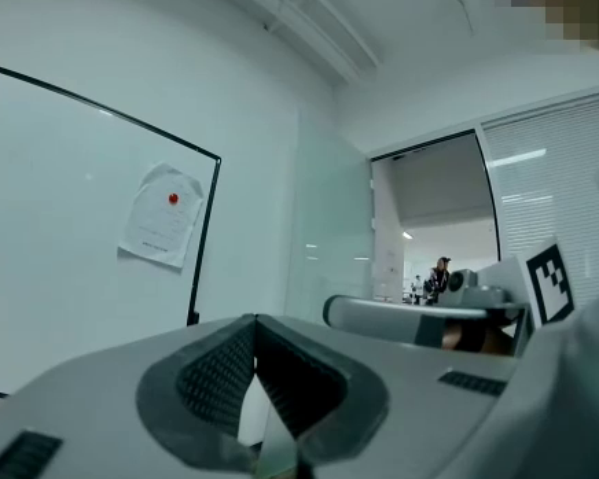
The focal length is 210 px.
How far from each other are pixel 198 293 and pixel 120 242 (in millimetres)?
545

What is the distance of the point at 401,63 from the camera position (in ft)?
5.130

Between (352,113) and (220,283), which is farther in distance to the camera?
(352,113)

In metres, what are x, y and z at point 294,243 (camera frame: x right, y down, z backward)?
(-0.023, 0.021, -1.055)

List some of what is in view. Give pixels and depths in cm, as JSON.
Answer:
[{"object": "sheet", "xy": [160, 218], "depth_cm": 52.0}]

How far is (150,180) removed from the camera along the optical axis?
48.9 cm

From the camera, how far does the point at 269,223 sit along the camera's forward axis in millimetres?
1278

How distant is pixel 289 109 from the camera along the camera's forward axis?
1.486m

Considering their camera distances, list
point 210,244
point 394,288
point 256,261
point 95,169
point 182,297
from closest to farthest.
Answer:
point 95,169 → point 182,297 → point 210,244 → point 256,261 → point 394,288

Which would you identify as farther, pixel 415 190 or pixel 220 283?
pixel 415 190

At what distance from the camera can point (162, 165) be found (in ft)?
1.695

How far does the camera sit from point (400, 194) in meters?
3.257

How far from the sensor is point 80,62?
0.401 metres

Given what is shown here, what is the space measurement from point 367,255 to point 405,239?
2.208 metres

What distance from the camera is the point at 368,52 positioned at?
1.568m

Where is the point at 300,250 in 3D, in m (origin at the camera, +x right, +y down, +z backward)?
(0.005, 0.057, -1.079)

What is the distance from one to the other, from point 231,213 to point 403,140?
1518mm

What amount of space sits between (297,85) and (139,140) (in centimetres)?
167.5
